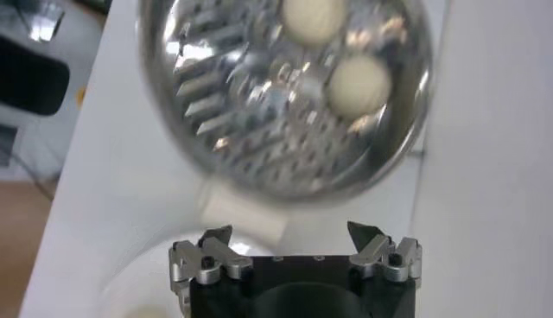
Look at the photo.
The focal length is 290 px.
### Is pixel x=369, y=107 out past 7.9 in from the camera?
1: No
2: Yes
2

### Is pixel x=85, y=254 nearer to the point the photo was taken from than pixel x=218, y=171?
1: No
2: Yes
1

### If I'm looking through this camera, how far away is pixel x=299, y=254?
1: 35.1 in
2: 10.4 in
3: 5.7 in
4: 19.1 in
4

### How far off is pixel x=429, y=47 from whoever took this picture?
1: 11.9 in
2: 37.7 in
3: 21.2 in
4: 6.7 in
1

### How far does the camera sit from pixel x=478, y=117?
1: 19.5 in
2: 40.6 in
1

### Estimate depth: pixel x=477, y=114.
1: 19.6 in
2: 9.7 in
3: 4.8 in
1

